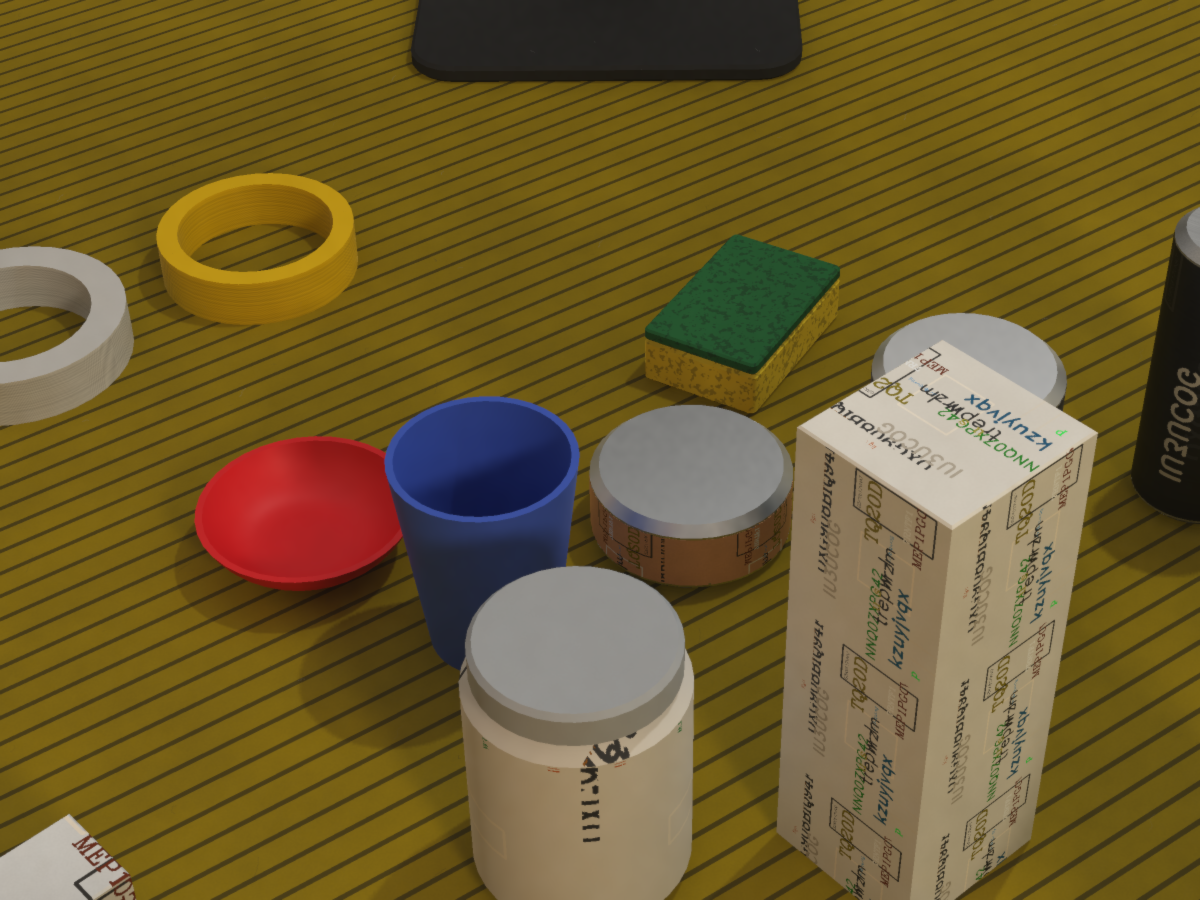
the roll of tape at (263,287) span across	9 cm
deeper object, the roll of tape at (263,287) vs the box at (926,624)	the roll of tape
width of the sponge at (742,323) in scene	6 cm
